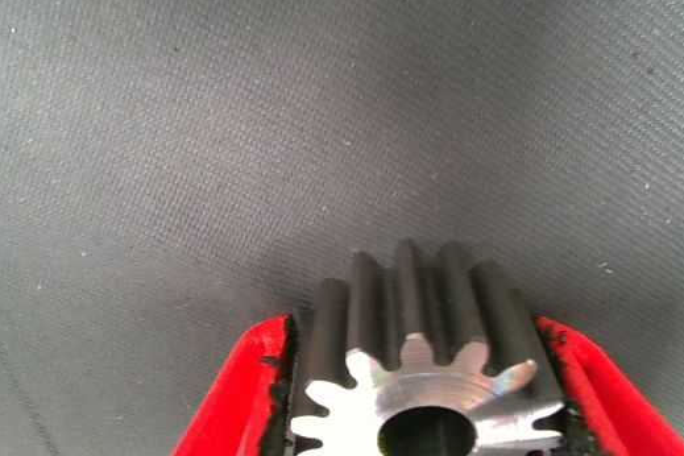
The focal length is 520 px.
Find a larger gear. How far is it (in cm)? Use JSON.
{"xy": [425, 388], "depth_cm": 7.2}
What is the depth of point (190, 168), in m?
0.08
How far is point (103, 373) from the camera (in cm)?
10.4
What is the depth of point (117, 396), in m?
0.11
